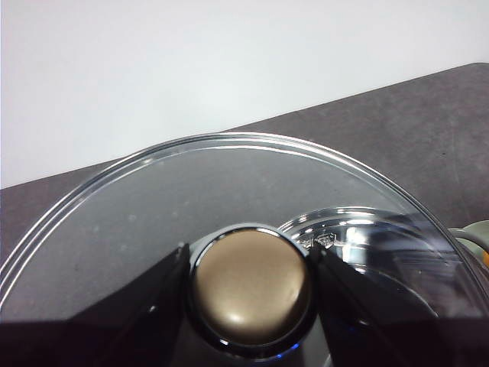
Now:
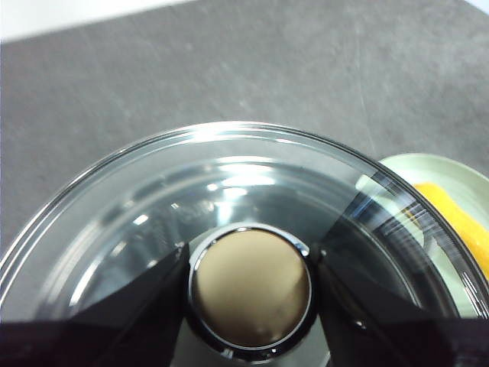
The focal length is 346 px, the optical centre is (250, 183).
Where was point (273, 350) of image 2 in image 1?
moved
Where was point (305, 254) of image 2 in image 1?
moved
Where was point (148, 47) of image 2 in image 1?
hidden
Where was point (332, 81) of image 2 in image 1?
[429, 162]
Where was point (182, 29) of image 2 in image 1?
[306, 128]
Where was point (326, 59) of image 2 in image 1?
[423, 145]
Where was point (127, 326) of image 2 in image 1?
on the gripper
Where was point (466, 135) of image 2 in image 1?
out of view
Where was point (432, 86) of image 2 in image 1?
out of view
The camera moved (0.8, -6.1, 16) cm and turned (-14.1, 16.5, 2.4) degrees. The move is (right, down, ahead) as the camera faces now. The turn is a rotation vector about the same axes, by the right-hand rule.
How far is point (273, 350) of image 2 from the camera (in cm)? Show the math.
In image 1: it moved, so can't triangulate
Estimated depth ≈ 9.9 cm
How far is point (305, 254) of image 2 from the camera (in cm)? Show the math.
In image 1: it moved, so can't triangulate
Estimated depth ≈ 11.2 cm
